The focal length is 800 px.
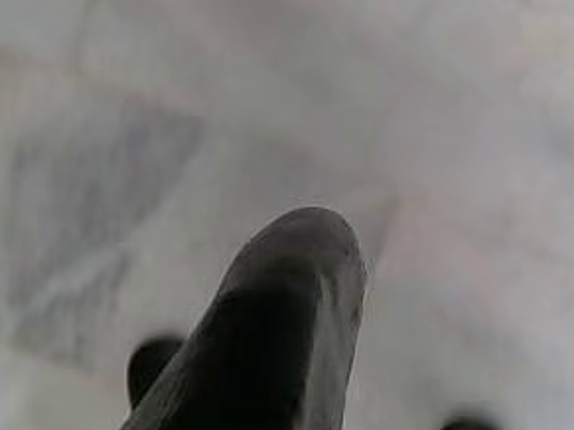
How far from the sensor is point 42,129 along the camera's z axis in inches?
29.11

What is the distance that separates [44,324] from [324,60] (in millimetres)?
340

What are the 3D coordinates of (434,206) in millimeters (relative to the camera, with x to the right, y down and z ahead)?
(124, -7, 652)

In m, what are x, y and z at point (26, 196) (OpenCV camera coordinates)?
(-0.230, -0.017, 0.742)

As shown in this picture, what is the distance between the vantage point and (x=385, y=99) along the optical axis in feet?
2.18

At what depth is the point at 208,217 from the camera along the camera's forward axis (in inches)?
27.49

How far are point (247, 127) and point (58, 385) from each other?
0.28 metres

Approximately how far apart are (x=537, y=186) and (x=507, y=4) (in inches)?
5.99

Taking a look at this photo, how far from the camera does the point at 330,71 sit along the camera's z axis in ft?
2.21

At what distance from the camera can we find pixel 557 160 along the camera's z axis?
2.057 feet

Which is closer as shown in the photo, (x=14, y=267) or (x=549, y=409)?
(x=549, y=409)

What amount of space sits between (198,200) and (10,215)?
17.7cm

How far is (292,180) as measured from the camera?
0.68 meters

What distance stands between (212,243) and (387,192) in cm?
15.8

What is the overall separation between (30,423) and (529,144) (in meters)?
0.50

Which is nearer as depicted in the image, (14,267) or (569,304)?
(569,304)

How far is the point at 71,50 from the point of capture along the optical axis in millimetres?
734

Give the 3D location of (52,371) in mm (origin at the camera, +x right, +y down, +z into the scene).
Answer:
(-205, 139, 733)

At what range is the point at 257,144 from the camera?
68.9 cm

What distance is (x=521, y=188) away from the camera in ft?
2.08
